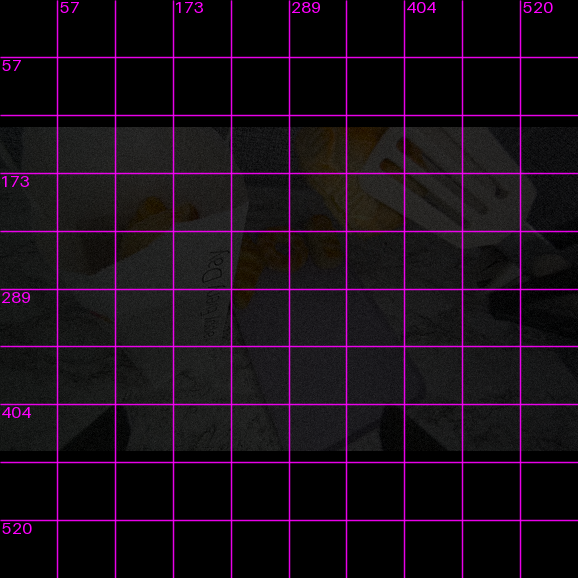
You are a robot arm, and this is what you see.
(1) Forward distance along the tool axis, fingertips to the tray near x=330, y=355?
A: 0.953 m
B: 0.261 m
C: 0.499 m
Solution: B
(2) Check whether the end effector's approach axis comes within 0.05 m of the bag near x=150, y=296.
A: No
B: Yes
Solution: A
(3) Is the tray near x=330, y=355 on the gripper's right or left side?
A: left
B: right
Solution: B
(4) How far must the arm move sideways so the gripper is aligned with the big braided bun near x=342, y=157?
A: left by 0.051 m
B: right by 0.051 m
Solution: B
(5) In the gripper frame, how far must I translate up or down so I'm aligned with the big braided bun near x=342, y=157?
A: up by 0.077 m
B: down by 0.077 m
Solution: A
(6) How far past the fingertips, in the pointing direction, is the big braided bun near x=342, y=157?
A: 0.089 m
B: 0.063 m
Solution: A
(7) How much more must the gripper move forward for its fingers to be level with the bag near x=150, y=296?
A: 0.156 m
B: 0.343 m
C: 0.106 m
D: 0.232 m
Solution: C
